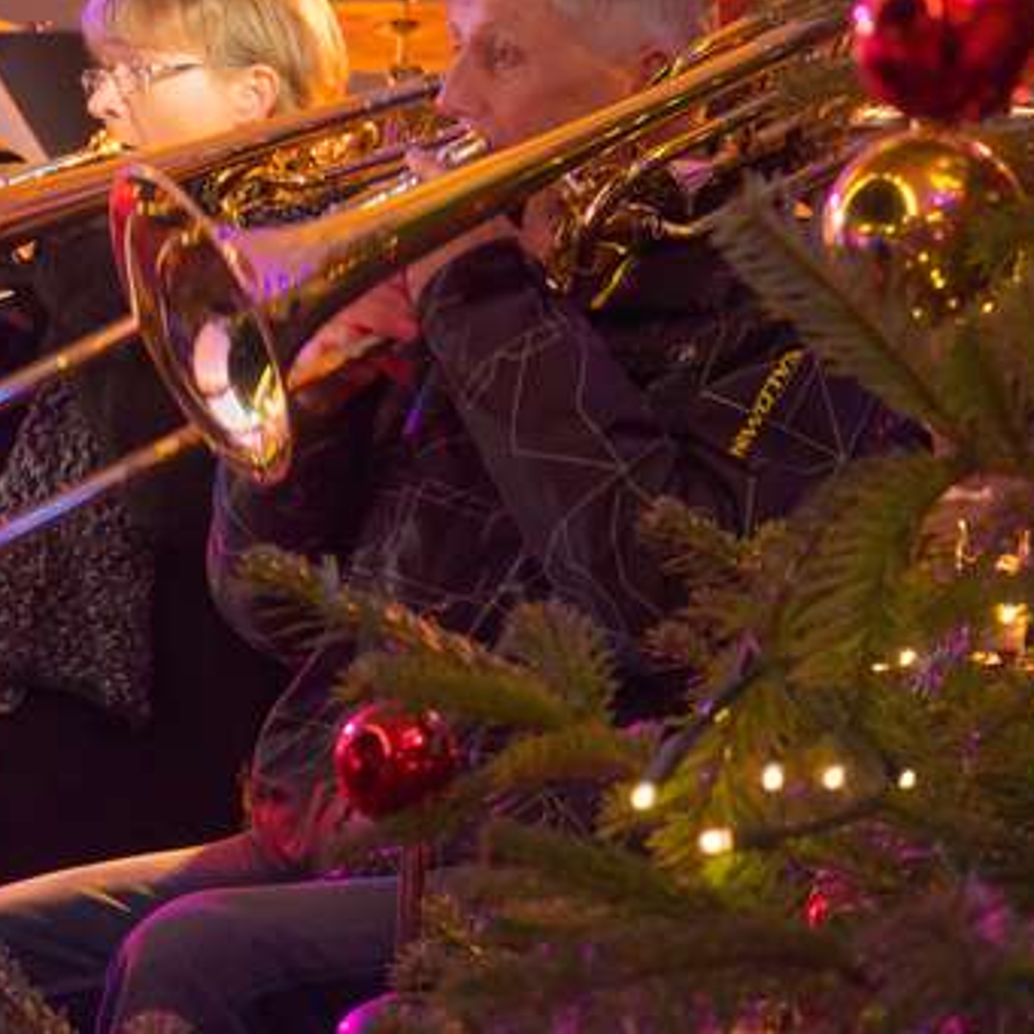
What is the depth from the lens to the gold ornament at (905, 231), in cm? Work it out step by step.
Edge pixels: (847, 160), (1006, 272)
True span parallel to the image plane ≈ 9.0 cm
Span in pixels = √((1006 - 847)² + (272 - 160)²) = 194 px
Focal length ≈ 2920 px
Depth = focal length × true span / span in pixels = 2920 × 9.0 / 194 = 135.5 cm
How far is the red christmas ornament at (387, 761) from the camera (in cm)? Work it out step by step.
Edge pixels: (332, 759), (456, 759)
True span parallel to the image plane ≈ 5.8 cm
Span in pixels = 456 - 332 = 124 px
Depth = focal length × true span / span in pixels = 2920 × 5.8 / 124 = 136.6 cm
